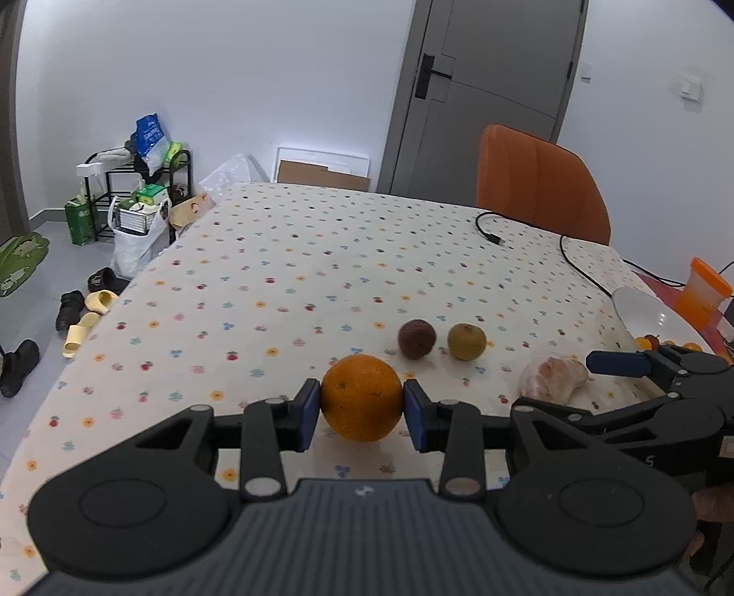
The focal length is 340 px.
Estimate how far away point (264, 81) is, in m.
1.33
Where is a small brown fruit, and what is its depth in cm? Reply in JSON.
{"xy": [467, 340], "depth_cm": 22.7}
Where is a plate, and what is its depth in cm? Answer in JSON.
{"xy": [641, 311], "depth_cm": 31.5}
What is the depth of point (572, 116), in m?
1.32
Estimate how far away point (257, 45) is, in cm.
121.4
